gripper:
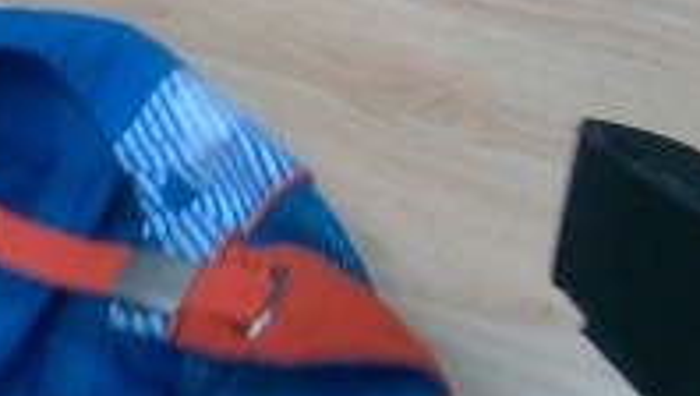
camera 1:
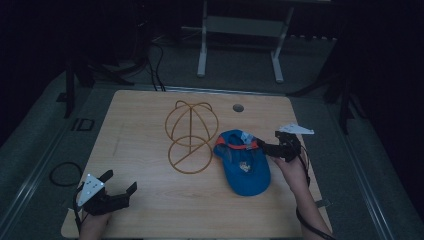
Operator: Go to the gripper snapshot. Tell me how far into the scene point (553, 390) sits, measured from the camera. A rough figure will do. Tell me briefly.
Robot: 8 in or so.
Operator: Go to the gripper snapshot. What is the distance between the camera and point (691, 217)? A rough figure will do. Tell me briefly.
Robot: 3 in or so.
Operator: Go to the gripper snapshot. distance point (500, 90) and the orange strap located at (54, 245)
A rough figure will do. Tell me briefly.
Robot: Approximately 6 in.
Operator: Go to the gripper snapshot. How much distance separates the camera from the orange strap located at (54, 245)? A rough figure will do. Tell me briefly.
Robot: Estimated at 8 in.
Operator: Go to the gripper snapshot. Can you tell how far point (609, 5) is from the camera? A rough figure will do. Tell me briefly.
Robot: Approximately 12 in.
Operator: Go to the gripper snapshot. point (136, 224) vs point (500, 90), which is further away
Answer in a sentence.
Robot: It's point (500, 90).
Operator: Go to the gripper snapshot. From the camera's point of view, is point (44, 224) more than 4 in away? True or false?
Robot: true
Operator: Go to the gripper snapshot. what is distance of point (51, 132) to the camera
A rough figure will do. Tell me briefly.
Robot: Roughly 9 in from the viewpoint.
